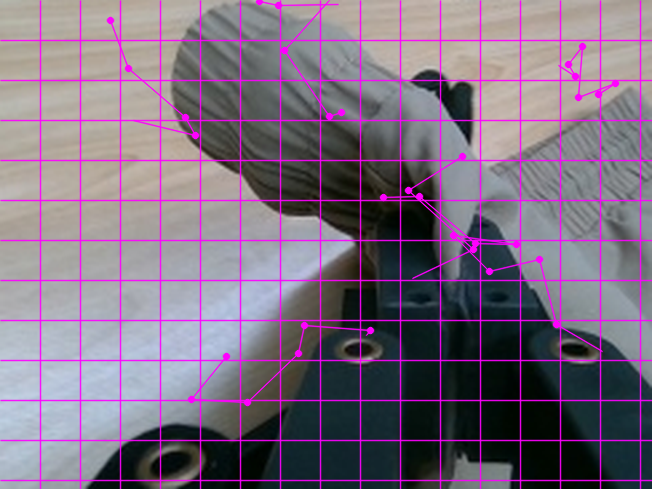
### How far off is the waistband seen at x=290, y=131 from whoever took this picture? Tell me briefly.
Maybe 113 mm.

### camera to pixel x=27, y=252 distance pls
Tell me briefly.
Roughly 214 mm from the viewpoint.

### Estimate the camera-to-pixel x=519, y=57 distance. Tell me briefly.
Close to 368 mm.

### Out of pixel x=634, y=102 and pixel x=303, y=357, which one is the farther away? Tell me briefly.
Farther: pixel x=634, y=102

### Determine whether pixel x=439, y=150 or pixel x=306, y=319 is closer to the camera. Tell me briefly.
Pixel x=439, y=150 sits closer.

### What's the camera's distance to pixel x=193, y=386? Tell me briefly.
Somewhere near 202 mm.

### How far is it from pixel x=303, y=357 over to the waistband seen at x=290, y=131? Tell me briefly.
roughly 123 mm

